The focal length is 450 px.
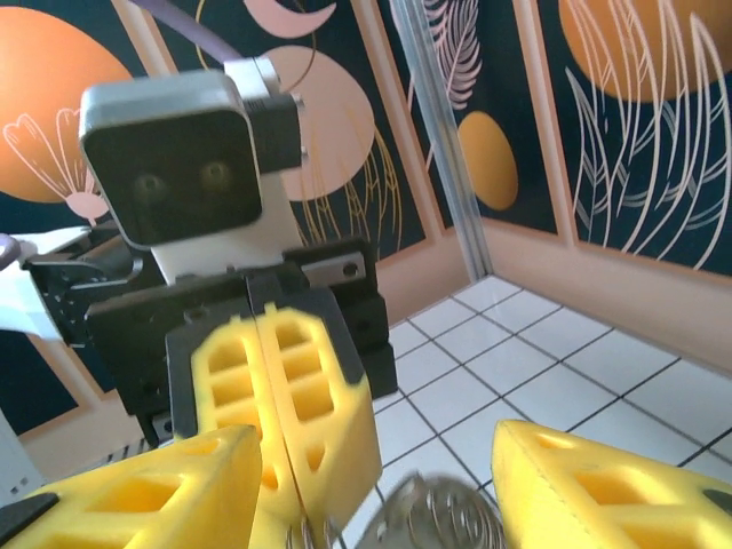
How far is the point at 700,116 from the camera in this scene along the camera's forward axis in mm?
435

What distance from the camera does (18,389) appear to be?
2.402ft

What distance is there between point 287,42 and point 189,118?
0.715m

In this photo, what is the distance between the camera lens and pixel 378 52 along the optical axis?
78.6 cm

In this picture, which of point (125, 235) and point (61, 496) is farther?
point (125, 235)

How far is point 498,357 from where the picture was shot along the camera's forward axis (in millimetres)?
678

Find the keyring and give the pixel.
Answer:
(440, 515)

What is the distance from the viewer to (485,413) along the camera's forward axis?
0.588 metres

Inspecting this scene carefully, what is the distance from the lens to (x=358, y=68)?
783 millimetres

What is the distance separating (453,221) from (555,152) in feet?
1.015

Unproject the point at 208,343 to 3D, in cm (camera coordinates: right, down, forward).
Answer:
(-4.5, 1.9, 13.0)

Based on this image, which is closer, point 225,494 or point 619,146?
point 225,494

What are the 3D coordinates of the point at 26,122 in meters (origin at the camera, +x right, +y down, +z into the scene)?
(-0.486, -0.224, 0.642)

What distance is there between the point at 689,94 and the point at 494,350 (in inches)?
16.00

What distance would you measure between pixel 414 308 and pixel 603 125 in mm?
510

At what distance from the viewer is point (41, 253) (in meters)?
0.266

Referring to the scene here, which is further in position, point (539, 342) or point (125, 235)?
point (539, 342)

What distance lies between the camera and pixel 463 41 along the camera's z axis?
0.707 meters
